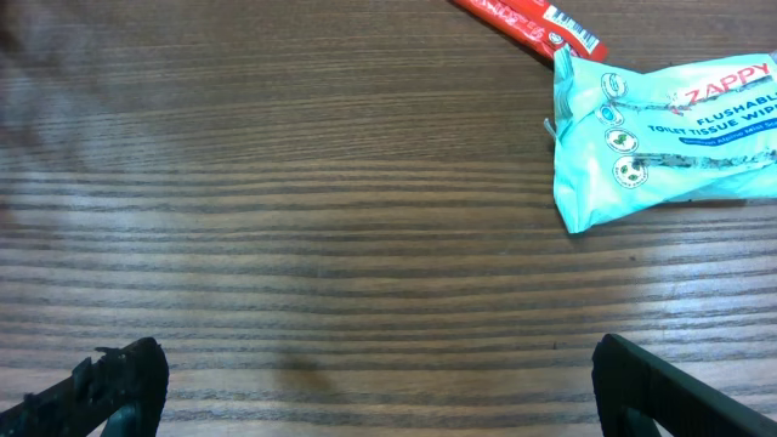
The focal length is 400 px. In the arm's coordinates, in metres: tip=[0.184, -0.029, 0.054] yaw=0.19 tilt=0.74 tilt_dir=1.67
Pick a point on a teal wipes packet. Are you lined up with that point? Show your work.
Teal wipes packet: at (664, 134)
Where the gripper would land if lowered vertically: (371, 348)
Error right in the picture ≈ 0.127 m
Error up in the picture ≈ 0.093 m
Picture right, in the arm's axes = (cos(yaw), sin(yaw)) = (cos(0.19), sin(0.19)) = (0.982, 0.189)
Picture up, in the arm's axes = (-sin(yaw), cos(yaw)) = (-0.189, 0.982)
Move = error right × picture right + error up × picture up = 0.127 × (0.982, 0.189) + 0.093 × (-0.189, 0.982) = (0.107, 0.115) m
New position = tip + move = (0.184, -0.029) + (0.107, 0.115) = (0.291, 0.086) m
Distance to move = √(0.107² + 0.115²) = 0.157 m
Lined up (within 0.02 m)? 0.157 ≥ 0.02, so no
